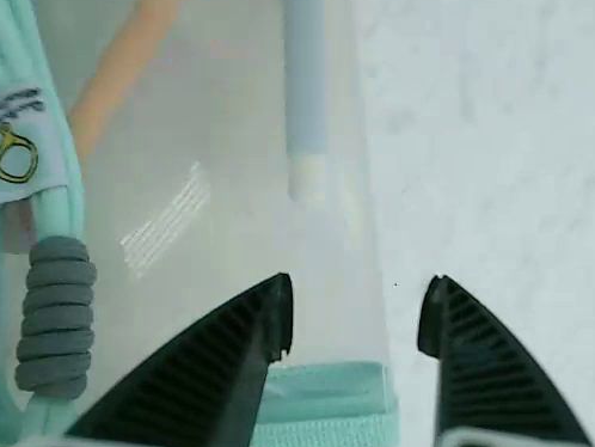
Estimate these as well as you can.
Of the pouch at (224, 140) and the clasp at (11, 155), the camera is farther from the pouch.
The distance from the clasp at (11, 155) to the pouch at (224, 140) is 8 cm.
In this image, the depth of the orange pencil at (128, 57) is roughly 20 cm.
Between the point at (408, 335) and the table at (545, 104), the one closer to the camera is the table at (545, 104).
